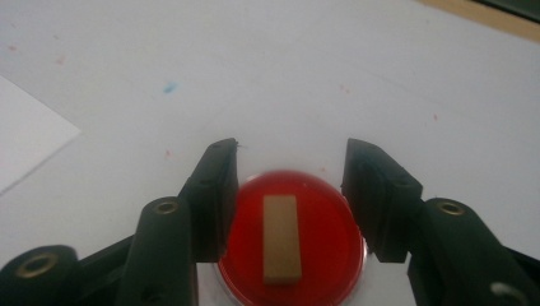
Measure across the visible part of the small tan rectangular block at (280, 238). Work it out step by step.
Real size ≈ 1.5 cm
Endpoints: (262, 240), (298, 238)
Apparent size = √((298 − 262)² + (240 − 238)²) = 36 px
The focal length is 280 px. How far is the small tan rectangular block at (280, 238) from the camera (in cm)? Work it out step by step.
Distance from the camera = focal length × real size / apparent size = 280 × 1.5 / 36 = 11.7 cm
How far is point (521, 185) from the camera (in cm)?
18.6
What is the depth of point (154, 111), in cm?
19.8
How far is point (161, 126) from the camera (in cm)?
19.1
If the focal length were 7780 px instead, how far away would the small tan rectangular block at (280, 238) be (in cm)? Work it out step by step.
Distance from the camera = focal length × real size / apparent size = 7780 × 1.5 / 36 = 324.2 cm
